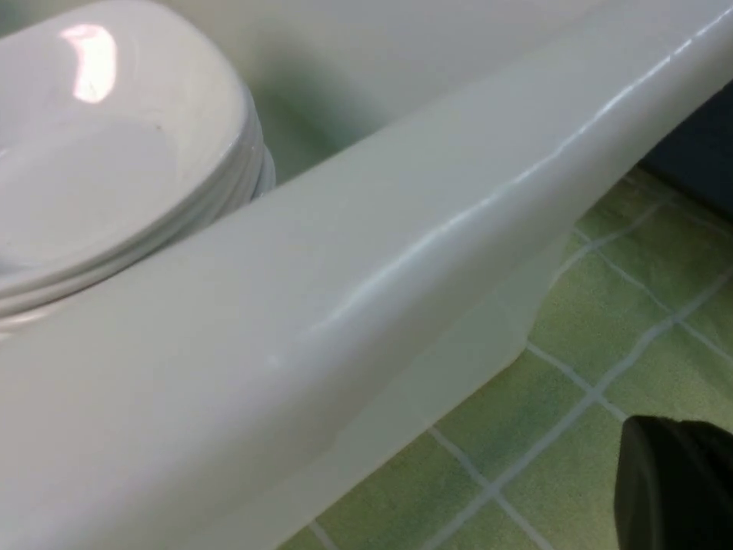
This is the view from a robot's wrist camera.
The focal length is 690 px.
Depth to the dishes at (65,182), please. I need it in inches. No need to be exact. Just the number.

10

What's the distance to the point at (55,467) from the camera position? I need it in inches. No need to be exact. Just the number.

4

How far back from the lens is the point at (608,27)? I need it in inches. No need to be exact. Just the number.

5

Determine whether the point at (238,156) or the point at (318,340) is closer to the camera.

point at (318,340)

